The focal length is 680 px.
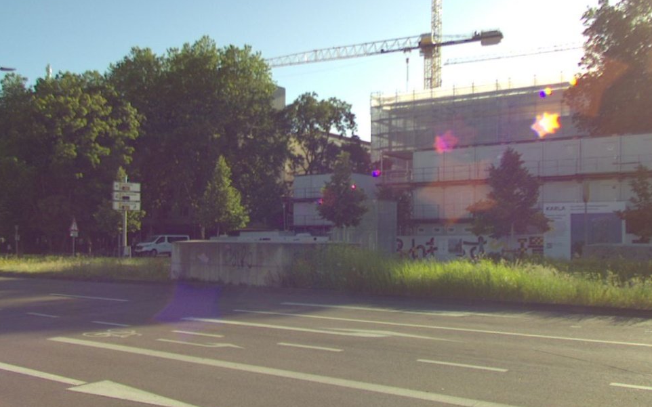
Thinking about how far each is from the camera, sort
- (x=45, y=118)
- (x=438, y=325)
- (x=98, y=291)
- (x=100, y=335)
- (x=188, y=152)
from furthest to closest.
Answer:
(x=188, y=152) > (x=45, y=118) > (x=98, y=291) > (x=438, y=325) > (x=100, y=335)

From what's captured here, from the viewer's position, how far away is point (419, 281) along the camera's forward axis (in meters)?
14.1

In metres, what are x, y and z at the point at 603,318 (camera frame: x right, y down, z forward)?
(4.37, 1.79, 11.32)

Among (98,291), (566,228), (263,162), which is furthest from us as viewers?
(263,162)

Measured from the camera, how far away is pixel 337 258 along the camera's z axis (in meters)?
16.0

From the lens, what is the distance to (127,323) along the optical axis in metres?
11.1

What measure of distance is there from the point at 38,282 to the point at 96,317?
9937mm

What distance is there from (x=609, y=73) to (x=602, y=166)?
11.3 meters

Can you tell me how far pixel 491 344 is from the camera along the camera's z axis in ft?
29.2

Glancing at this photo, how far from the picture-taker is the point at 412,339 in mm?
9247

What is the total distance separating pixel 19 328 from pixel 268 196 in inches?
2601

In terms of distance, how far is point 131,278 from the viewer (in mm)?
20096

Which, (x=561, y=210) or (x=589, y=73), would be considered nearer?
(x=561, y=210)

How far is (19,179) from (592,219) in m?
51.2

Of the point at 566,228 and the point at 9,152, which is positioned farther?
the point at 9,152

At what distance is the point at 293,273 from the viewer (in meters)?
16.5

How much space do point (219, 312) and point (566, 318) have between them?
5959 mm

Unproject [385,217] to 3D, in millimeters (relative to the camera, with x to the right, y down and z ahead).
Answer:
(3831, 947, 46034)

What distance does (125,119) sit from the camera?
66354mm

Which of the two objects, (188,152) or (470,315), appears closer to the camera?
(470,315)

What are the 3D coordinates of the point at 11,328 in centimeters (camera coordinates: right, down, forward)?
(-510, 197, 1039)

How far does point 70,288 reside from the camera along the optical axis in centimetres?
1794

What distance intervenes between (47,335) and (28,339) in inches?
19.0
